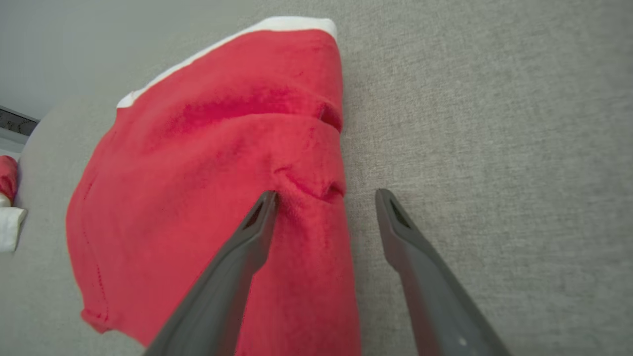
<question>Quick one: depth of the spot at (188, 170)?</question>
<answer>roughly 11.3 cm</answer>
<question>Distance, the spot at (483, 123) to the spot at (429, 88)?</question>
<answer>roughly 3.2 cm</answer>
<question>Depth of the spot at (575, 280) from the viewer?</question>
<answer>roughly 8.3 cm</answer>
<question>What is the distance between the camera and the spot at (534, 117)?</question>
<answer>roughly 10.3 cm</answer>
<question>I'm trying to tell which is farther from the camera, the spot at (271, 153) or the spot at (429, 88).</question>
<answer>the spot at (429, 88)</answer>
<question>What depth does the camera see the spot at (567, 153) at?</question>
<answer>roughly 9.5 cm</answer>
